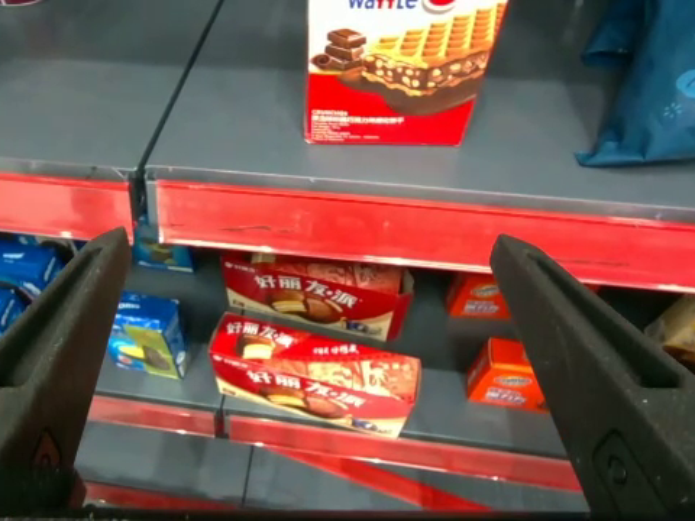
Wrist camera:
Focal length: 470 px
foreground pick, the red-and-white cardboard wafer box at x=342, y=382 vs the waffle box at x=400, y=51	the waffle box
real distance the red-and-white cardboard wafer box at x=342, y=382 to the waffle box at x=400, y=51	36.0 centimetres
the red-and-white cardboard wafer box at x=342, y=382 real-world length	23.2 centimetres
